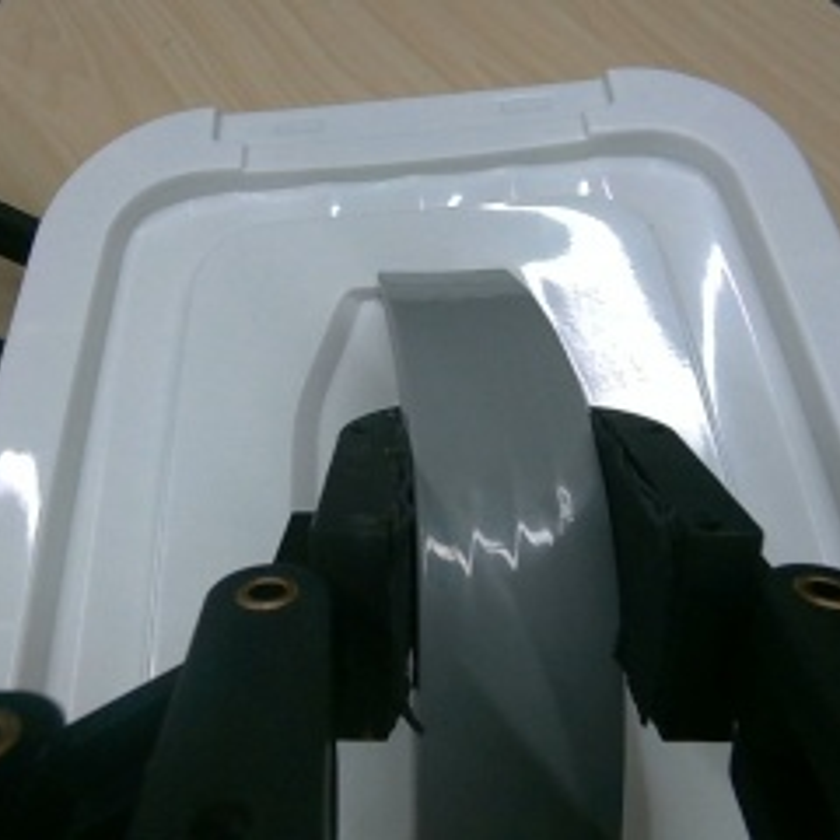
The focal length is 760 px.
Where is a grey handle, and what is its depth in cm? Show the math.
Pixel: (491, 456)
Edges: (418, 561), (613, 549)
Apparent size = √((613 − 418)² + (561 − 549)²) = 195 px
Physical size ≈ 2.2 cm
Distance from the camera = focal length × physical size / apparent size = 760 × 2.2 / 195 = 8.6 cm
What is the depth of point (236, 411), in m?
0.153
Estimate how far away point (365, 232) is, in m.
0.171
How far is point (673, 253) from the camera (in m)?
0.167
